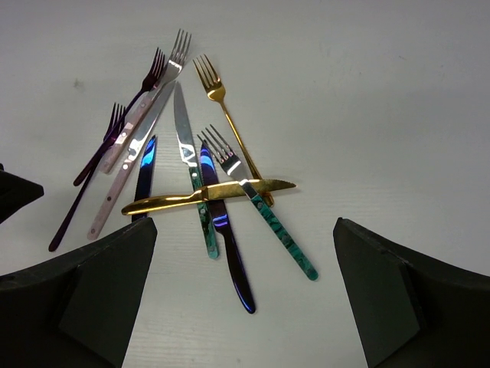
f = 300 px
The teal-handled knife seen at (182, 126) must be brought in line with the gripper. Does it move left or right in the image?
right

Which way should the gripper move sideways to line up with the dark blue knife seen at (210, 178), left or right?
left

In the photo, does the gold knife seen at (230, 189) sit to the right or to the left of the fingertips?
left

Toward the teal-handled knife seen at (182, 126), does the gold knife seen at (230, 189) need to move up or down in the image?
up

